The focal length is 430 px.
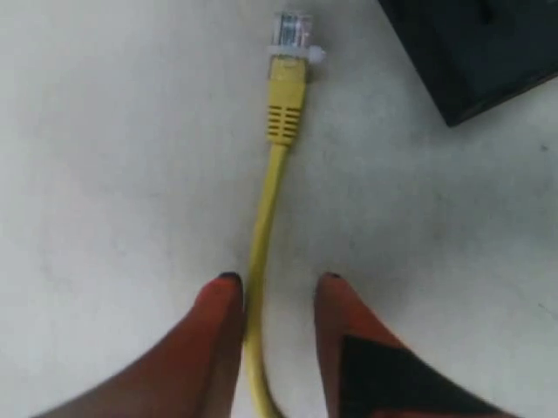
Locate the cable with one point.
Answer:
(275, 174)

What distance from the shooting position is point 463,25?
102mm

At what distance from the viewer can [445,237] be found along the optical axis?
0.403 ft

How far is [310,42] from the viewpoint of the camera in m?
0.132

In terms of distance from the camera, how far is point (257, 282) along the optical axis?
0.125 m

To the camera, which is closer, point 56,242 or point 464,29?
point 464,29

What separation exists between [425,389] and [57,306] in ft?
0.377

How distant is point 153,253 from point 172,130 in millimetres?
40

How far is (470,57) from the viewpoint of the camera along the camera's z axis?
10.4cm

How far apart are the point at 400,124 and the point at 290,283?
0.189 feet

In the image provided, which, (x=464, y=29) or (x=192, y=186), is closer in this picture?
(x=464, y=29)

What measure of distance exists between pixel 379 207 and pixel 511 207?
36 mm

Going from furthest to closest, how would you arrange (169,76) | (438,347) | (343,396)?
1. (169,76)
2. (438,347)
3. (343,396)

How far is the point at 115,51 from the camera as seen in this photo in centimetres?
14.4

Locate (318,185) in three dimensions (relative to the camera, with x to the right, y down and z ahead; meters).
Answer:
(0.012, -0.001, 0.129)

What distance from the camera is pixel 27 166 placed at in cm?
14.3

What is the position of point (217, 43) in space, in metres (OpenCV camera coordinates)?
(-0.019, -0.048, 0.139)

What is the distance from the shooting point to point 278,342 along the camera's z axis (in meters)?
0.126
